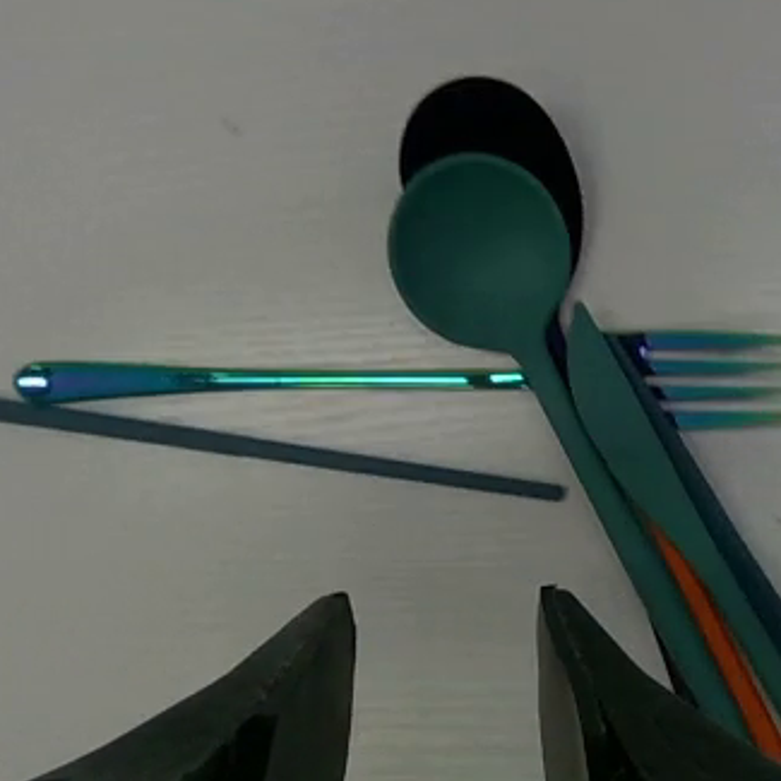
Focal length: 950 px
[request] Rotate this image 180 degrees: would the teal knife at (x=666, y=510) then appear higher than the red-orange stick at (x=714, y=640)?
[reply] no
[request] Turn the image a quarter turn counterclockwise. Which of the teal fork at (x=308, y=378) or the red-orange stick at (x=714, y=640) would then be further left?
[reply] the teal fork
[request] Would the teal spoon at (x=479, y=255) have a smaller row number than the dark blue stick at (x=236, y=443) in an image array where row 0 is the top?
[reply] yes
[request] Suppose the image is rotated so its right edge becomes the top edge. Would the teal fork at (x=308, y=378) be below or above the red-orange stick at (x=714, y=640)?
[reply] below
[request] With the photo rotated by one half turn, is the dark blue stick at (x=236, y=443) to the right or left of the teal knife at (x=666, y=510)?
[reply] right
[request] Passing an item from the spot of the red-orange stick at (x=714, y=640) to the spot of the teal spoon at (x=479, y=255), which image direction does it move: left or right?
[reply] left
